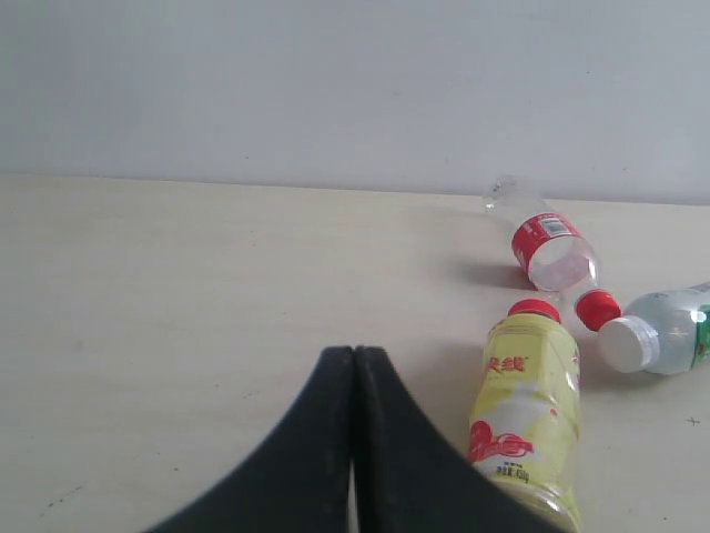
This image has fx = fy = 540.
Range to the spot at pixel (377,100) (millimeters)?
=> 649 mm
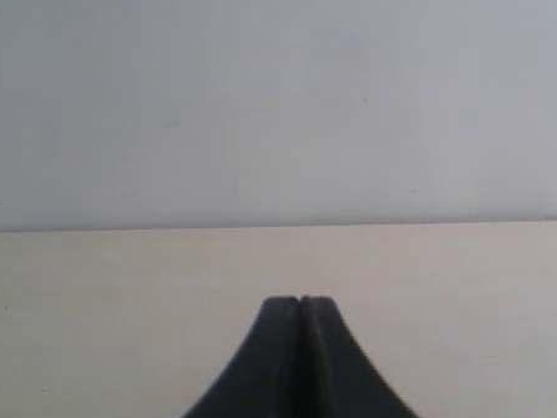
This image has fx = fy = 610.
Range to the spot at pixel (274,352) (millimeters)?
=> 93 mm
